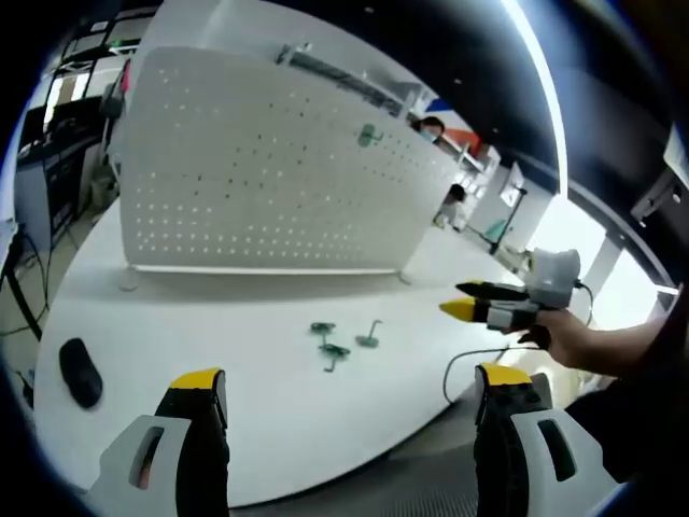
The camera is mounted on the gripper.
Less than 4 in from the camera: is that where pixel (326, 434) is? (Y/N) N
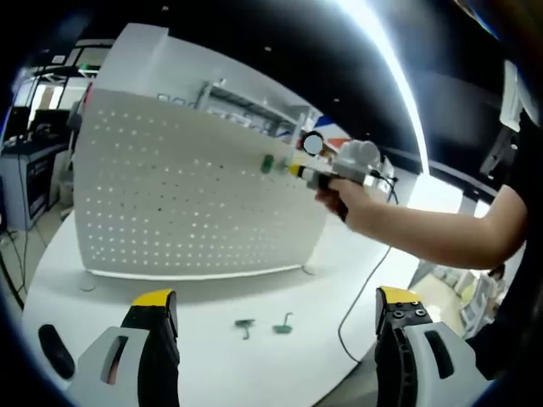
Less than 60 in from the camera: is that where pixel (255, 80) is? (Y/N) N
